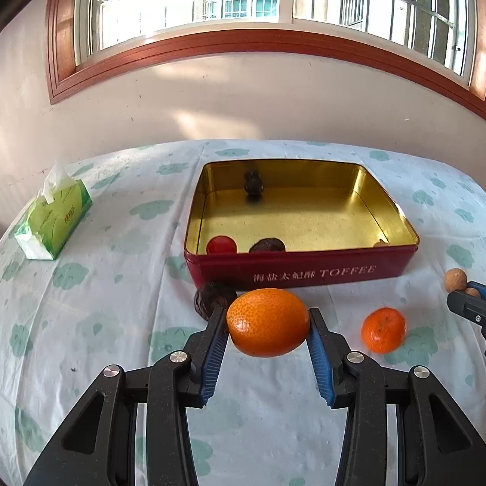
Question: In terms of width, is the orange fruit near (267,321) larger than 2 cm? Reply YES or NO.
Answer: YES.

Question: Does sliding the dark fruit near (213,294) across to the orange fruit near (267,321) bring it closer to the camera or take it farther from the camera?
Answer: Closer.

